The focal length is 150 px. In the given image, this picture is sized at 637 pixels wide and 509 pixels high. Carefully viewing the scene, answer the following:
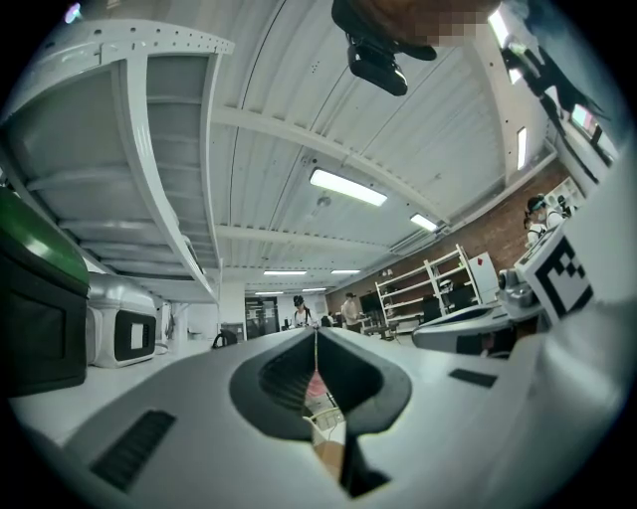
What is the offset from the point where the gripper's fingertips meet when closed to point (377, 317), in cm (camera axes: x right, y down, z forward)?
(230.4, 236.7, 514.8)

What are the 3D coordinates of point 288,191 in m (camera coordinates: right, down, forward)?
(-0.426, -0.930, 2.078)

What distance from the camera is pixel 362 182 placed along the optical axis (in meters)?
2.124

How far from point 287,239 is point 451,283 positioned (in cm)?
424.7

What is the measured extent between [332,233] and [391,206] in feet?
4.538

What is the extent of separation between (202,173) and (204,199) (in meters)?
0.185

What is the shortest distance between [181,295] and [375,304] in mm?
5644

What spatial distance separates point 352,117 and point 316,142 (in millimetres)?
520

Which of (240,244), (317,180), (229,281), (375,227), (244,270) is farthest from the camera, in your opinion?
(229,281)

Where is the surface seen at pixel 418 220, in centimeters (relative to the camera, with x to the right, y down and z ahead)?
(205.4, -70.1, 266.7)

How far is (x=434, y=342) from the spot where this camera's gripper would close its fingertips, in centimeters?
11.1

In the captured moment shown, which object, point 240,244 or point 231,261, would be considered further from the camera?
point 231,261

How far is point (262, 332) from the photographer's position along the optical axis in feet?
15.267

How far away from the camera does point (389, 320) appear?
461.3cm

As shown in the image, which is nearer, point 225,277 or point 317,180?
point 317,180

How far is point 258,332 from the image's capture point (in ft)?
15.121

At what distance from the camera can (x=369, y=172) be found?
170.8 centimetres

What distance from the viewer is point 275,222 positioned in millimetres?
2676

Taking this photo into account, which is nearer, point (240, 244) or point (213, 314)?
point (240, 244)

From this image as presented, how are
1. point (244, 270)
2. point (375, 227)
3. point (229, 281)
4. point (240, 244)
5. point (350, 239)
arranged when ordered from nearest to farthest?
point (240, 244) < point (375, 227) < point (350, 239) < point (244, 270) < point (229, 281)

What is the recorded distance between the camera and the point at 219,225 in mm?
2389

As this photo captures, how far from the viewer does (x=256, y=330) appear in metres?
4.597

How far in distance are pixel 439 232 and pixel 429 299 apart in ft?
6.259

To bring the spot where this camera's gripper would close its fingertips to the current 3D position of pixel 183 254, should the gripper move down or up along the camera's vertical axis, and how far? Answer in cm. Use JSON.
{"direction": "up", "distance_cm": 5.2}

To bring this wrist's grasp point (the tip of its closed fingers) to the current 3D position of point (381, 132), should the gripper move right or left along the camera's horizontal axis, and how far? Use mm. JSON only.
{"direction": "right", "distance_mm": 757}

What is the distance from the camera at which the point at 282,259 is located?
4174 millimetres

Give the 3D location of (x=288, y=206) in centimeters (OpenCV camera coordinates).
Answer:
(-47.8, -79.6, 237.0)
